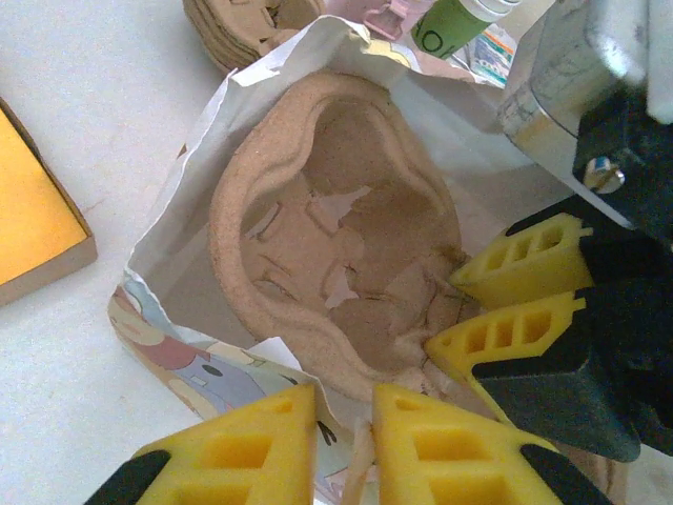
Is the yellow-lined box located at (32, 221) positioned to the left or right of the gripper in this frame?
It's left for the yellow-lined box located at (32, 221).
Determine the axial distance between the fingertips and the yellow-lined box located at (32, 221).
0.185 m along the approach axis.
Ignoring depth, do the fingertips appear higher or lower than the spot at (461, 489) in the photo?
The fingertips are higher in the photo.
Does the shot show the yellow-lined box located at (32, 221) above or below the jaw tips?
The yellow-lined box located at (32, 221) appears above the jaw tips in the shot.
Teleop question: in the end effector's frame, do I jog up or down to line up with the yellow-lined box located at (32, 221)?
You'd move down.
